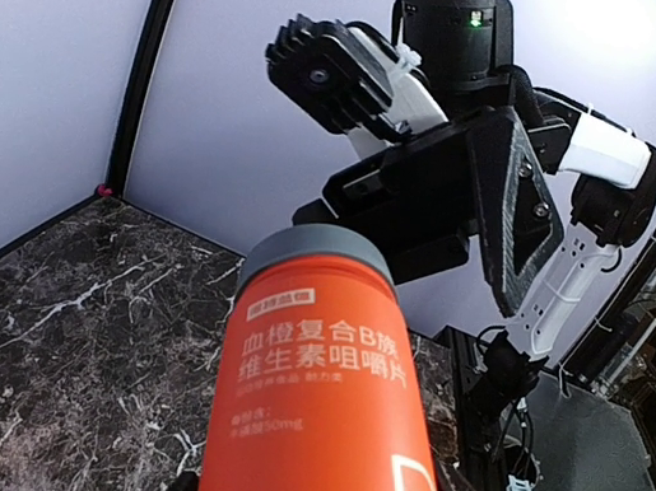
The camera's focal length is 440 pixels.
Query: What's the camera's distance to point (456, 258)? No need to be exact.
Result: roughly 9in
Query: depth of point (61, 130)
No need to be exact.
Result: roughly 23in
Query: Compute the norm of the vector from point (477, 164) to point (176, 158). No need to be exact.
Result: roughly 29in
Query: How far from point (456, 258) is point (445, 289)? No need to be exact.
Result: roughly 24in
Query: Tell me how far into the scene point (46, 165) sits, measured from the camera. No need to be exact.
Result: roughly 23in
